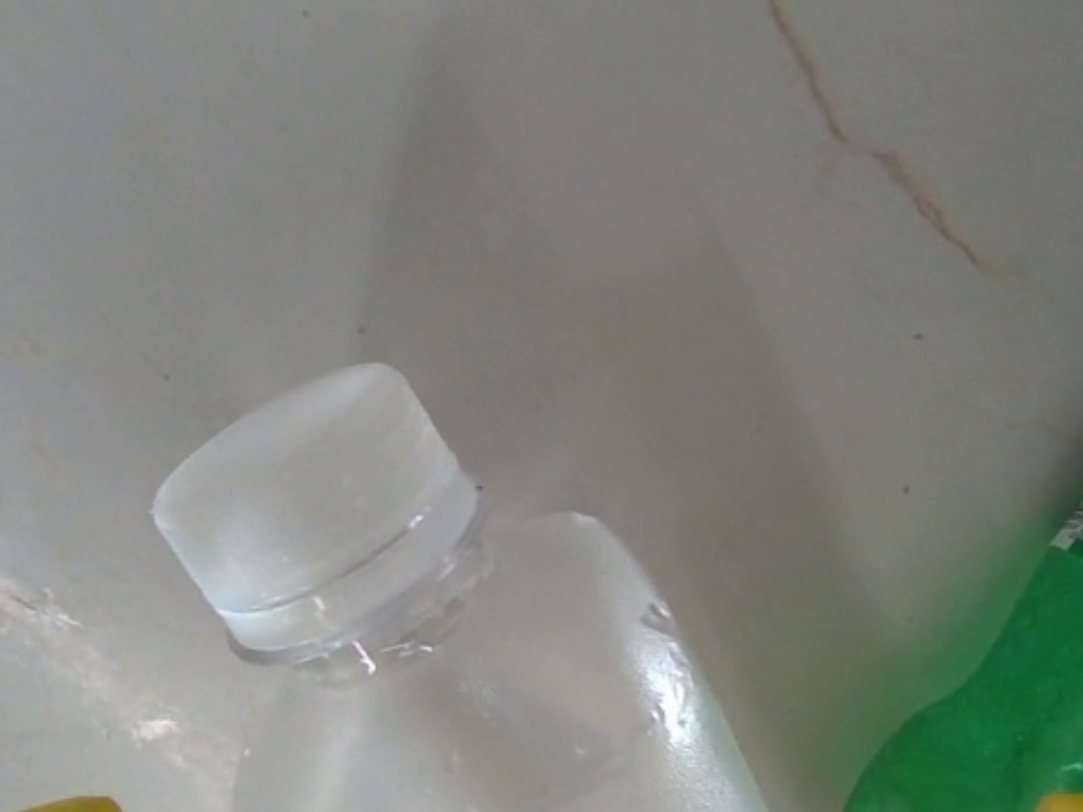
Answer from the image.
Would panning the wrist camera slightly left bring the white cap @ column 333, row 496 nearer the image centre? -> yes
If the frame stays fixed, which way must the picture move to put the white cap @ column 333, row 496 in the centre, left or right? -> right
